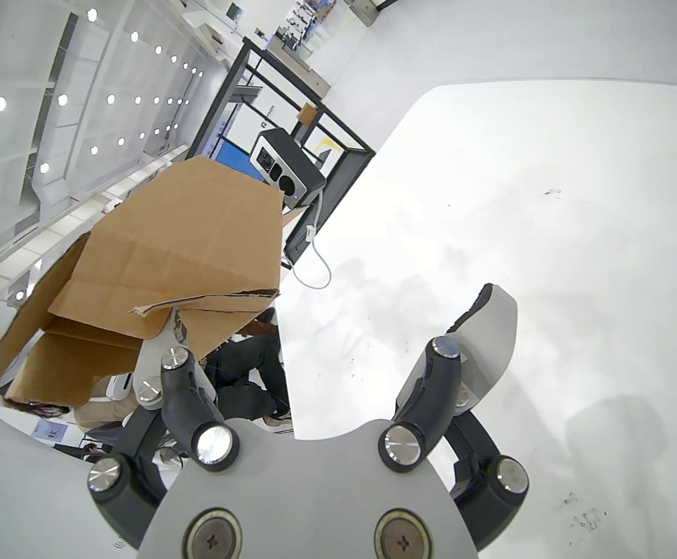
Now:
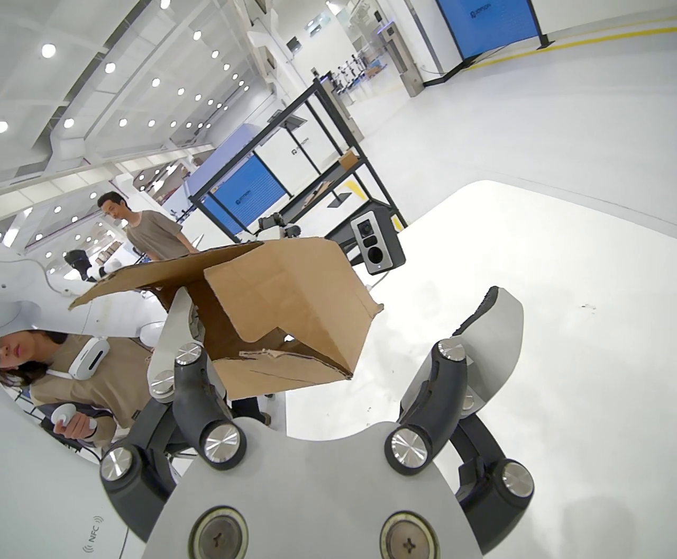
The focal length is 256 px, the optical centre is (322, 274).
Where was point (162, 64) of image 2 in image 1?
[111, 79]
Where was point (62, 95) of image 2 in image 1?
[28, 143]
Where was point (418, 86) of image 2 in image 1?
[372, 12]
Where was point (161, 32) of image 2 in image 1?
[98, 46]
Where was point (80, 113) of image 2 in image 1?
[51, 154]
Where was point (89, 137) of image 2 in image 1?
[68, 175]
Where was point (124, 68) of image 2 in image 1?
[76, 95]
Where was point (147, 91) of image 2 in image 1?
[106, 111]
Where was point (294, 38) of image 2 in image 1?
[232, 4]
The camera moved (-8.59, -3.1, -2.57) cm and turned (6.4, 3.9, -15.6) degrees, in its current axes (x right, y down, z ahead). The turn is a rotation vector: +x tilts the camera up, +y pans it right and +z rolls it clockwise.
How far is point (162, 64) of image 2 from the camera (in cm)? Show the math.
In image 1: (111, 79)
Lens distortion: too large to triangulate
Depth by eye ≈ 431.8 cm
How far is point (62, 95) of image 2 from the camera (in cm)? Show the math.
In image 1: (28, 143)
Lens distortion: too large to triangulate
Depth by eye ≈ 357.3 cm
